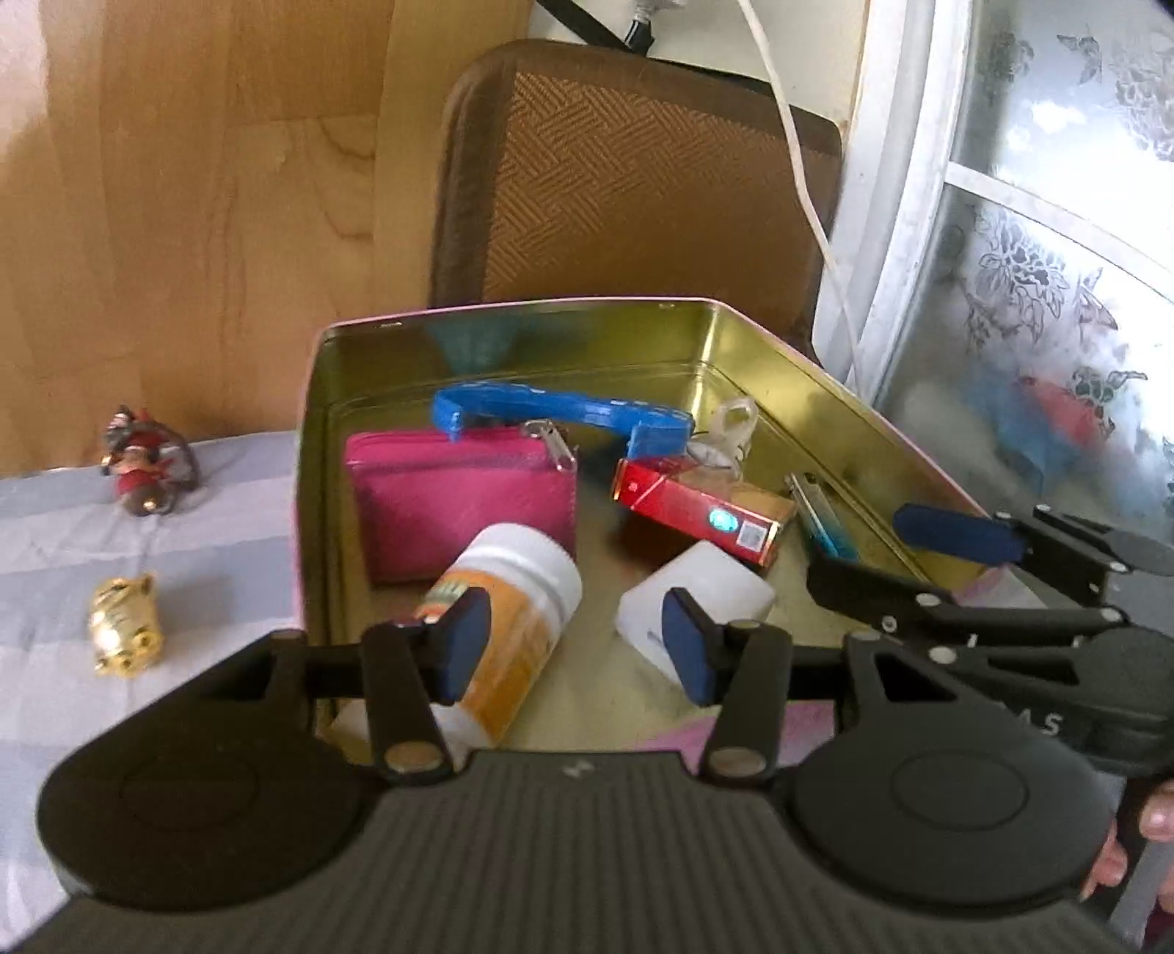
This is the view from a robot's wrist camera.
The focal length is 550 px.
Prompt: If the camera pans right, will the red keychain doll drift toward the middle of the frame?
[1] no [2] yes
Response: [1] no

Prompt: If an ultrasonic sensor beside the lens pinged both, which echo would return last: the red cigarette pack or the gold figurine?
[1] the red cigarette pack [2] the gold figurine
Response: [1] the red cigarette pack

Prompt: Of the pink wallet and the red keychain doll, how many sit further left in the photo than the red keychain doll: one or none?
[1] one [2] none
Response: [2] none

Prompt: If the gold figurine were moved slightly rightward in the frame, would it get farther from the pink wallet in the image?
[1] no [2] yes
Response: [1] no

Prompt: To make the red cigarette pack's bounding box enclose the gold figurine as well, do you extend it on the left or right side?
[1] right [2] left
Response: [2] left

